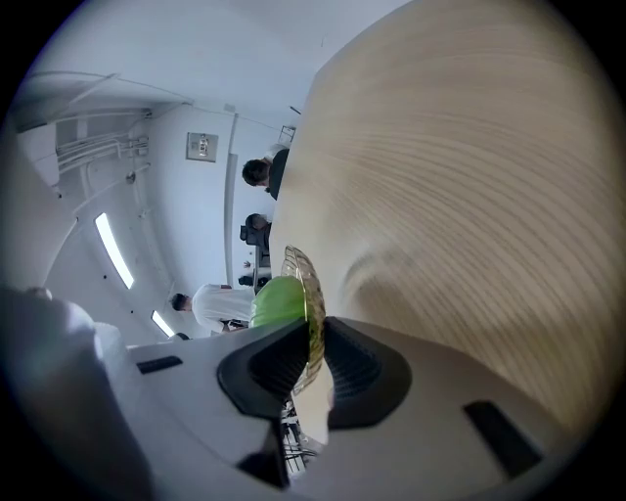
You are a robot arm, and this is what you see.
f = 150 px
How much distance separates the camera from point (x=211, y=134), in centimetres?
178.6 centimetres
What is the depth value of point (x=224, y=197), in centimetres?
257.1 centimetres
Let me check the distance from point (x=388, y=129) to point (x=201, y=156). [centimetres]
317.3 centimetres
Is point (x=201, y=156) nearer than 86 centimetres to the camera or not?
nope
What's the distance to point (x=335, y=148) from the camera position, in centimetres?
24.0 centimetres
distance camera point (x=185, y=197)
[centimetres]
227.8 centimetres
